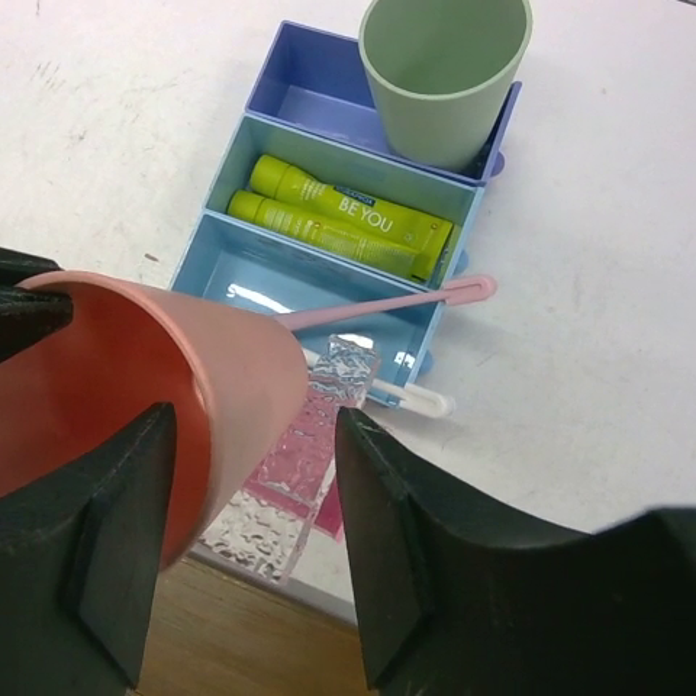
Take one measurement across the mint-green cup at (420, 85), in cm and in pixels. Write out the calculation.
Real span ≈ 7.2 cm
Endpoints: (370, 85), (509, 85)
Apparent span = 509 - 370 = 139 px
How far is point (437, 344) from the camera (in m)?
0.421
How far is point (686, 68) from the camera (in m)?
0.430
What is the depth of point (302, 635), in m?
0.378
